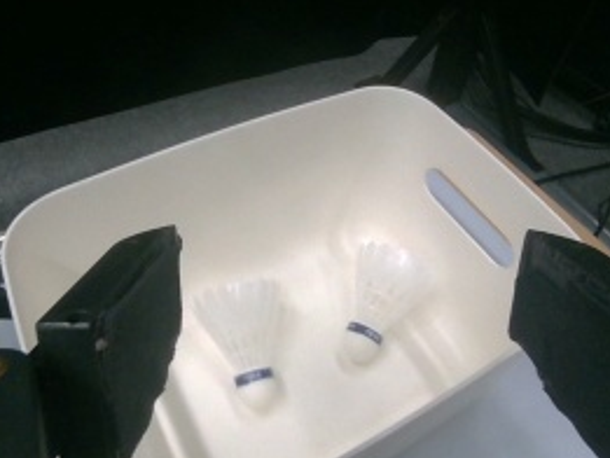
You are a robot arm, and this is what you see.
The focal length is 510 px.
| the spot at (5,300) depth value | 25 cm |
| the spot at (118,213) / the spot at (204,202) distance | 6 cm |
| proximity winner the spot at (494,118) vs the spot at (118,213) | the spot at (118,213) |
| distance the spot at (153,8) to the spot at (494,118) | 96 cm |
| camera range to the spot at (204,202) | 32 cm |
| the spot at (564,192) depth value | 138 cm |
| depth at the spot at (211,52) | 129 cm |
